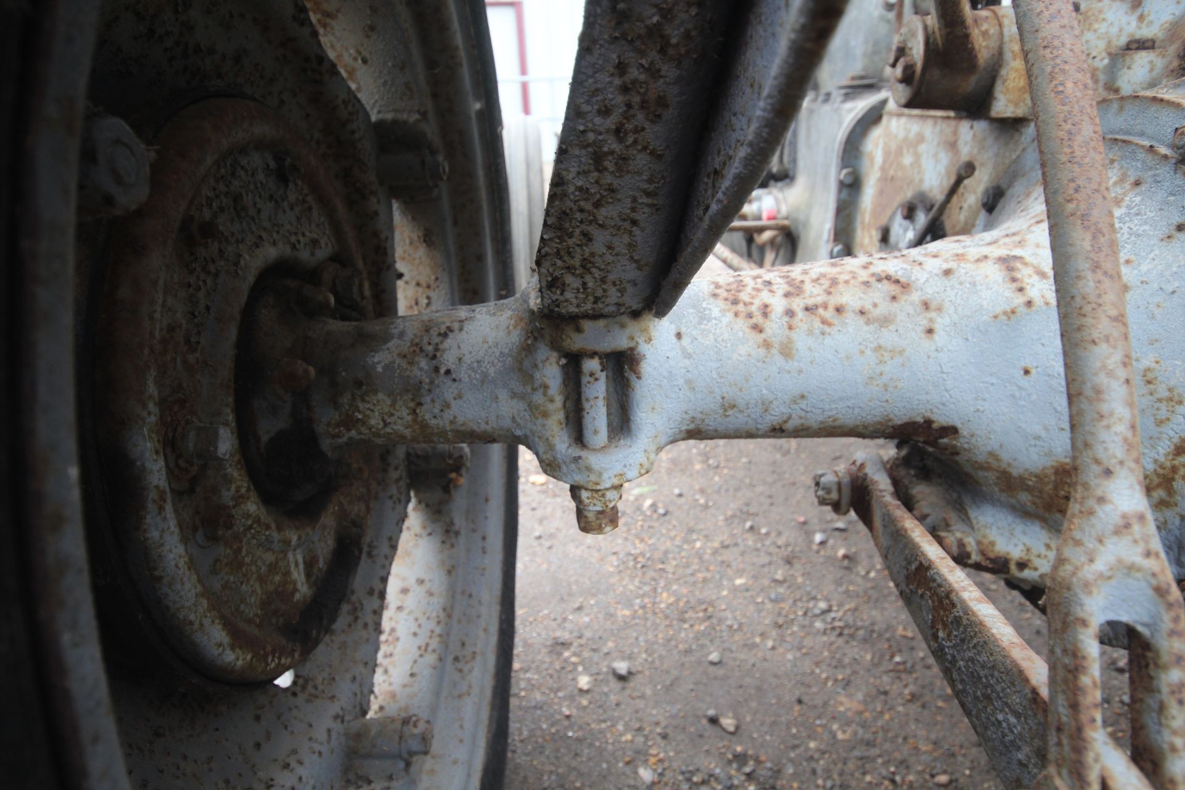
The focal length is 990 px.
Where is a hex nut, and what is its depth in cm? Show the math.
Position in the image: (112, 168)
Opposite edges: (112, 115), (112, 216)
Apparent span = 216 − 115 = 101 px
Real span ≈ 4.3 cm
Depth = focal length × real span / apparent span = 990 × 4.3 / 101 = 42.1 cm
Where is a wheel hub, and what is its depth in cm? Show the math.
Position in the image: (185, 416)
Opposite edges: (213, 99), (232, 681)
Apparent span = √((232 − 213)² + (681 − 99)²) = 582 px
Real span ≈ 34.8 cm
Depth = focal length × real span / apparent span = 990 × 34.8 / 582 = 59.2 cm
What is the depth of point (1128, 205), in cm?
70.0
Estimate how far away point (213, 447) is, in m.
0.565
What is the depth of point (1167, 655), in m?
0.476
